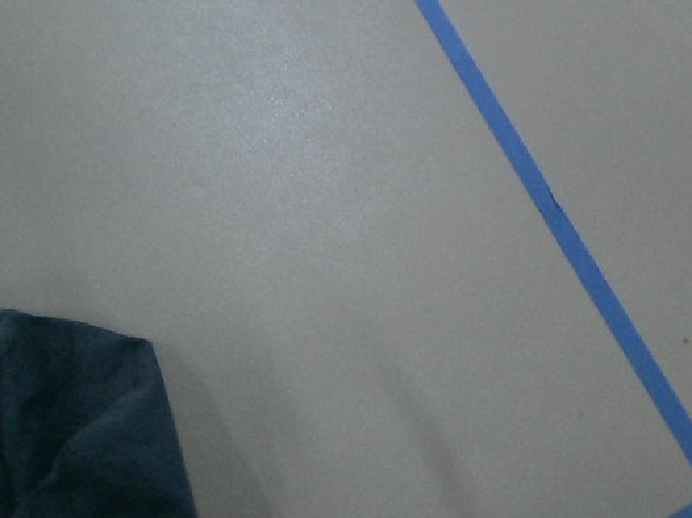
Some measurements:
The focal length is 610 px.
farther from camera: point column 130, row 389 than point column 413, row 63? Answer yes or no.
no

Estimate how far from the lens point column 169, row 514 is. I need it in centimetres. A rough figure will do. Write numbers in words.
twenty centimetres

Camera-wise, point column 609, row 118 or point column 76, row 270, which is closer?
point column 76, row 270

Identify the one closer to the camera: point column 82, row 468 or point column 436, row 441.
point column 82, row 468

